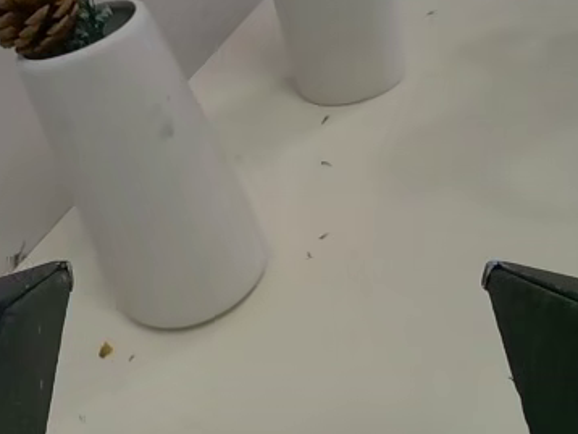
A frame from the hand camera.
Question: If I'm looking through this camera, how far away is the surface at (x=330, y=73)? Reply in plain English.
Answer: I'd estimate 40.3 cm.

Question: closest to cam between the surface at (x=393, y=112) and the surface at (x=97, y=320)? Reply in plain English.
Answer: The closer one is the surface at (x=97, y=320).

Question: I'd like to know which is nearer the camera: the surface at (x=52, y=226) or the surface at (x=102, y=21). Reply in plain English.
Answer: The nearer one is the surface at (x=102, y=21).

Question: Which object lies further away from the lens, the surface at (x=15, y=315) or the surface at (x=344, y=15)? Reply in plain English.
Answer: The surface at (x=344, y=15), I'd say.

